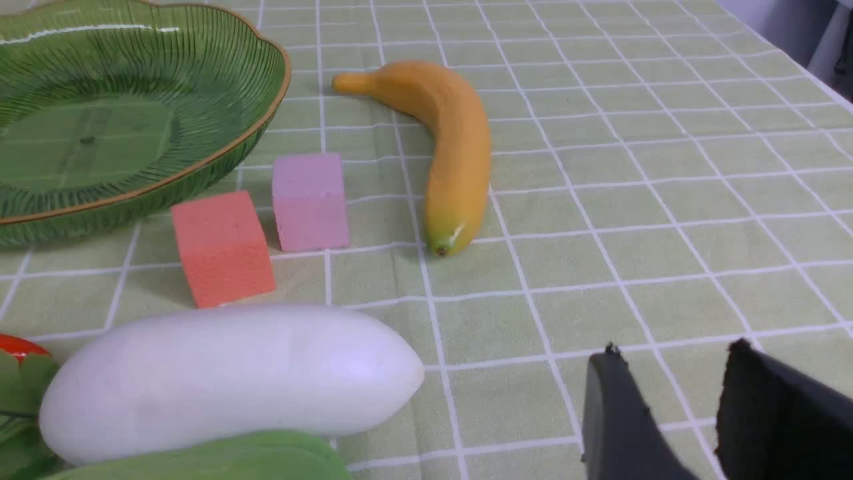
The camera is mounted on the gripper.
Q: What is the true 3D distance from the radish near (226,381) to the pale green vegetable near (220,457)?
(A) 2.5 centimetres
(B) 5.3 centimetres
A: A
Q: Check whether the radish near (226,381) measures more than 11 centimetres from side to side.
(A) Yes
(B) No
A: B
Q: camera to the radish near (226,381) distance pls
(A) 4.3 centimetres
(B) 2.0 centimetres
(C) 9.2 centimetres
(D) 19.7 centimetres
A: D
